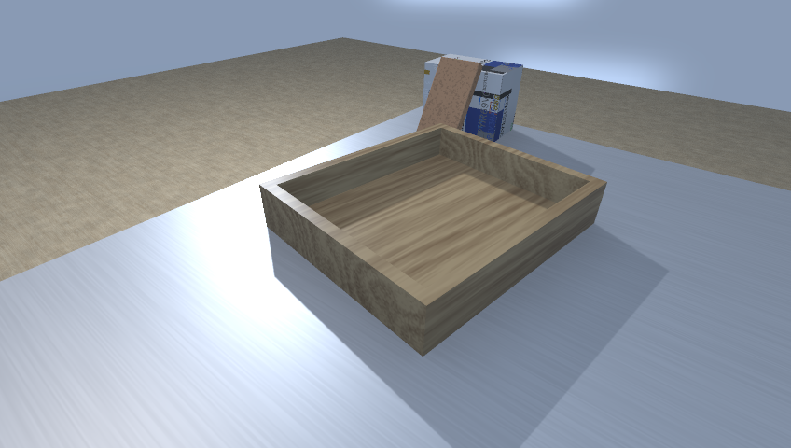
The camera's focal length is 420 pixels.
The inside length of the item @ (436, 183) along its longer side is 0.162 metres.
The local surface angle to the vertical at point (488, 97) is 0°.
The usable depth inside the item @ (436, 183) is 0.025 metres.
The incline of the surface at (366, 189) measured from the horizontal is 1°.
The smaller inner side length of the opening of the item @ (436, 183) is 0.137 metres.
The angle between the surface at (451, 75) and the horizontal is 58°.
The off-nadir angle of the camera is 57°.
